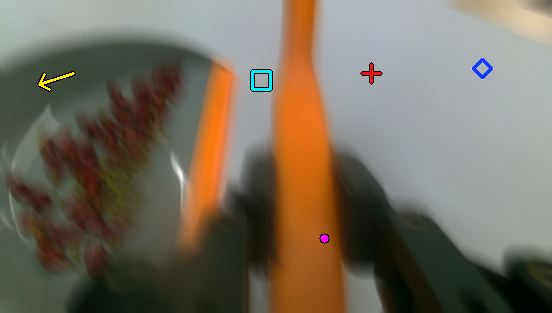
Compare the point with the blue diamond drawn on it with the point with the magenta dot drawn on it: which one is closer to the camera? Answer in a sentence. It looks like the point with the magenta dot drawn on it is nearer.
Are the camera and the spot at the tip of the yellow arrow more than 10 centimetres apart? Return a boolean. True
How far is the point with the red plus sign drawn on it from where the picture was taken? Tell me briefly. Approximately 22.9 centimetres.
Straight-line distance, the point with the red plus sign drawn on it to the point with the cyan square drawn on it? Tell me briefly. Best guess: 9.0 centimetres.
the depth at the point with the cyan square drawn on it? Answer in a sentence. It's roughly 22.2 centimetres from the lens.
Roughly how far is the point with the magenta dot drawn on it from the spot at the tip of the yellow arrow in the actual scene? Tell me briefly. Somewhere around 23.6 centimetres.
